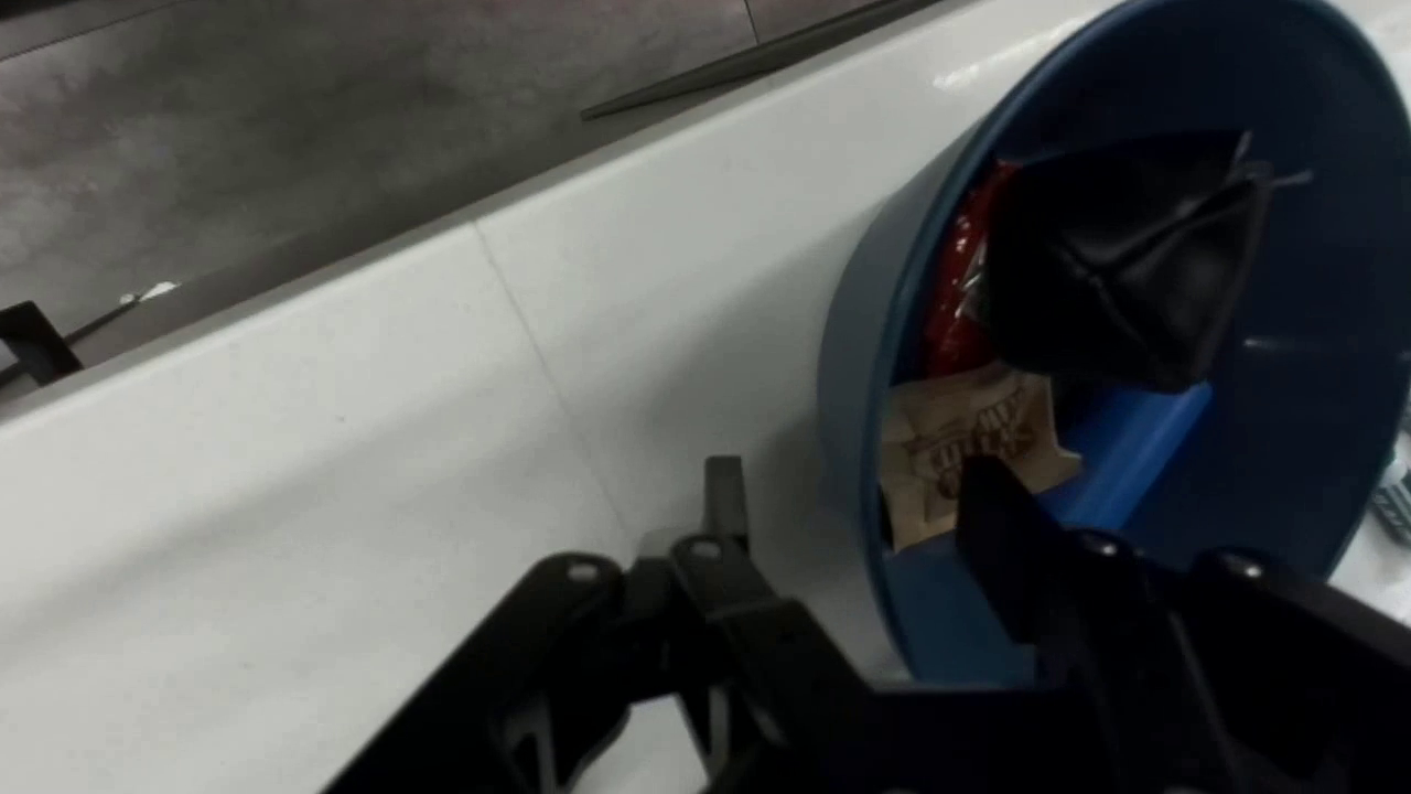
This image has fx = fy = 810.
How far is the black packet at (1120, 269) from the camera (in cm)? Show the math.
True size ≈ 5.2 cm
Opposite edges: (1105, 376), (1140, 140)
Apparent size = √((1140 - 1105)² + (376 - 140)²) = 239 px
Distance = focal length · true size / apparent size = 810 · 5.2 / 239 = 17.6 cm
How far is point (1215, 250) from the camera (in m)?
0.168
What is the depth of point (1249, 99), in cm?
18.7
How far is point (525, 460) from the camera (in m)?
0.184
